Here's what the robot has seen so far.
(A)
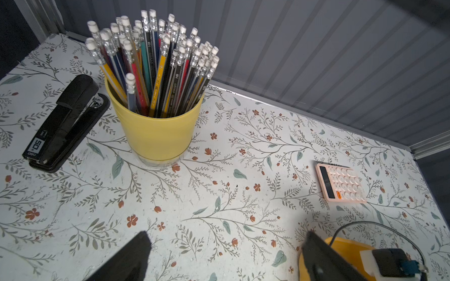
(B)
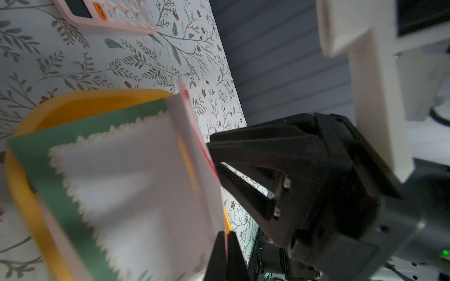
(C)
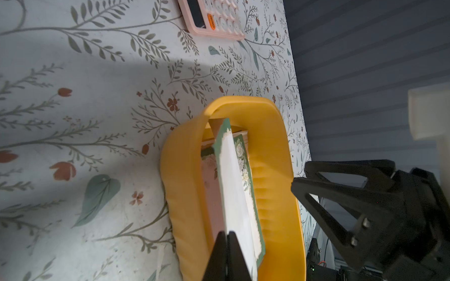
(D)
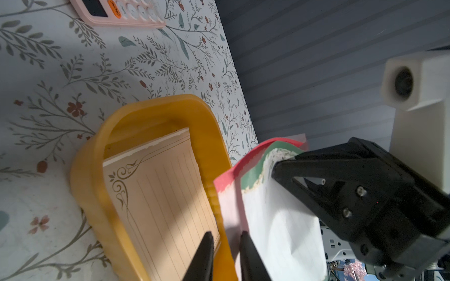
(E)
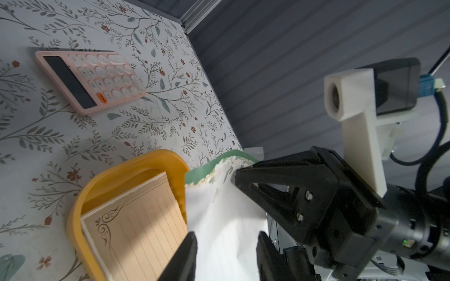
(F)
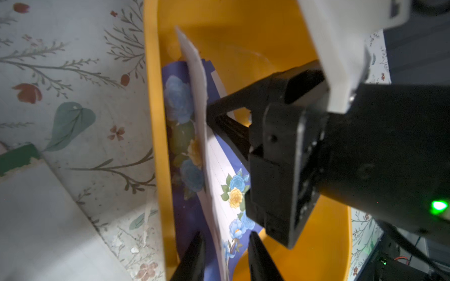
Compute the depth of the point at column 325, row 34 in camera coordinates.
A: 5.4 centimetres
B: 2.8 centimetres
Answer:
A
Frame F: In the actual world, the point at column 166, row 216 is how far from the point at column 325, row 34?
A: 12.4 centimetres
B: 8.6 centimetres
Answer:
B
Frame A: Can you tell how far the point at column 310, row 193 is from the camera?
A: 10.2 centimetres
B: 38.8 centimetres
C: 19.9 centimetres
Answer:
B
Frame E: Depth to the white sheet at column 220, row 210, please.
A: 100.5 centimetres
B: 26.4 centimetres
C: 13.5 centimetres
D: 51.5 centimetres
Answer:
C
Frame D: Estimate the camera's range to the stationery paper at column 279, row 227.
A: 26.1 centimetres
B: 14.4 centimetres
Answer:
B
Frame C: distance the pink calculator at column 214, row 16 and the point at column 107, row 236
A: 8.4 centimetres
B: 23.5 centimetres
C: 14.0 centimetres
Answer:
B
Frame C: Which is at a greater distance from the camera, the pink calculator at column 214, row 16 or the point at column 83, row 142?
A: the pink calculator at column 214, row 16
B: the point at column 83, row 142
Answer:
A
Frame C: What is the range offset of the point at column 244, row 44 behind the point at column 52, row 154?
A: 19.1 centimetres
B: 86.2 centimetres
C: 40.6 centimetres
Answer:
A
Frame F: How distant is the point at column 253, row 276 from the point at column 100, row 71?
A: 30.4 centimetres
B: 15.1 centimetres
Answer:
B
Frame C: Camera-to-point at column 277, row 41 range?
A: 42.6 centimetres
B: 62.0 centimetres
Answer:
A
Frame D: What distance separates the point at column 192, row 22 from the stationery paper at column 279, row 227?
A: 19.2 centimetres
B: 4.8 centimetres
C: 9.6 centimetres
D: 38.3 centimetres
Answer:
D
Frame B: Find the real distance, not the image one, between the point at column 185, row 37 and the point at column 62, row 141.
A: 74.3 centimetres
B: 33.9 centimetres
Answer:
B
